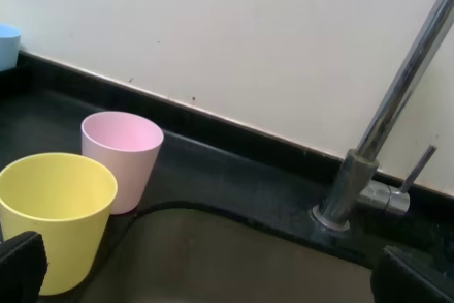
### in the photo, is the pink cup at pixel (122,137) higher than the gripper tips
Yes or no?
Yes.

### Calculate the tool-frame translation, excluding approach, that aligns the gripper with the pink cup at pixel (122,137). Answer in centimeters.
To center the pink cup at pixel (122,137) on the tool axis, the gripper moves 9.7 cm to the left and 9.0 cm down.

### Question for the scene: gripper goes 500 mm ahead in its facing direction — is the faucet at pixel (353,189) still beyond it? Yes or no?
no

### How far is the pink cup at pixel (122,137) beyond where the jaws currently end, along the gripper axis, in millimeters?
245 mm in the pointing direction.

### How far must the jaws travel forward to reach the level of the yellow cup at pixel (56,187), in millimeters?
150 mm ahead.

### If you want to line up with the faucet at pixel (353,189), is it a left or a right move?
Pretty sure it's right.

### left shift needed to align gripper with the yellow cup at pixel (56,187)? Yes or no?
yes

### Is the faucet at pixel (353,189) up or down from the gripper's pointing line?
To aim directly at the faucet at pixel (353,189), the end effector must shift, in its own frame, down.

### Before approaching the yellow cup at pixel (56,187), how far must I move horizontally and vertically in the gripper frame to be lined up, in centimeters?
Move the gripper 12.7 cm to the left and 8.7 cm down.

